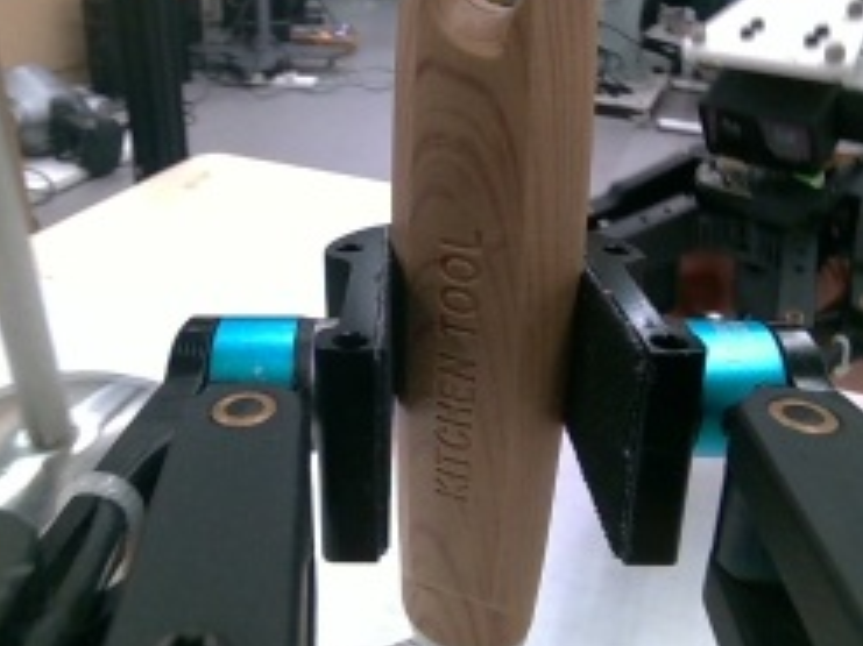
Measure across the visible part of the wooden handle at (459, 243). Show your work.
Physical size ≈ 2.3 cm
Edges: (394, 241), (580, 247)
Size in the image = √((580 - 394)² + (247 - 241)²) = 186 px
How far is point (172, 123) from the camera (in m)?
1.41
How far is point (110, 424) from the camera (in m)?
0.35
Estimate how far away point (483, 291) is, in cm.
9.3
